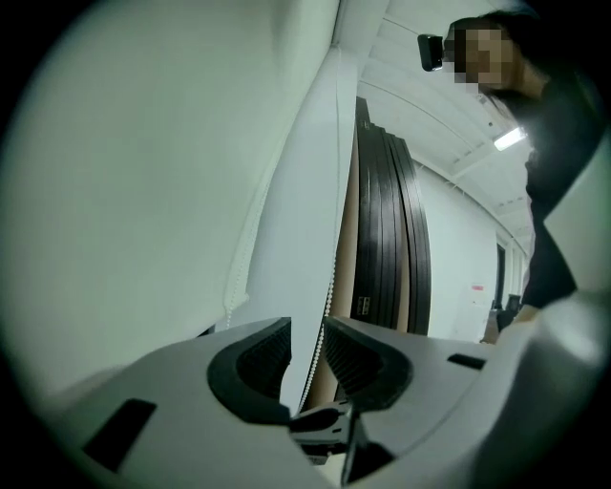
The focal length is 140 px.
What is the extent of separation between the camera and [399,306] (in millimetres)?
509

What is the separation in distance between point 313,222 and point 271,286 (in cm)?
17.5

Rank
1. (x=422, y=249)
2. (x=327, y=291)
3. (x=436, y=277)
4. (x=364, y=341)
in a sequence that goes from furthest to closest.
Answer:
(x=436, y=277) → (x=422, y=249) → (x=327, y=291) → (x=364, y=341)

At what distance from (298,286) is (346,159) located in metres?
0.364

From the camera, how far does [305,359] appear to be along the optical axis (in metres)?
0.295

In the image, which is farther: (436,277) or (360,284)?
(436,277)

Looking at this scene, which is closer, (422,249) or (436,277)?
(422,249)

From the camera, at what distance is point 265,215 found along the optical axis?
32.4 centimetres

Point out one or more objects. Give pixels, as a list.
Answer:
- white beaded cord [329, 299]

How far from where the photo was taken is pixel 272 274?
0.310 m

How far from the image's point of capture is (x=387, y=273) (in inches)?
20.33

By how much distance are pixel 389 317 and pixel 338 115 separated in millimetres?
784

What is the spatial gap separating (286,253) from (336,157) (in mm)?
301

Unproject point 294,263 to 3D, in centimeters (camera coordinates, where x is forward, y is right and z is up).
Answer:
(31.9, -2.8, -4.1)

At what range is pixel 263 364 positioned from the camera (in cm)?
7.2

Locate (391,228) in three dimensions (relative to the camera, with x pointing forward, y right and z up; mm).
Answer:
(545, 351, 67)

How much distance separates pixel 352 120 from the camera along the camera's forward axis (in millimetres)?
398

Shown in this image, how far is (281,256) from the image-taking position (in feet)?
1.040
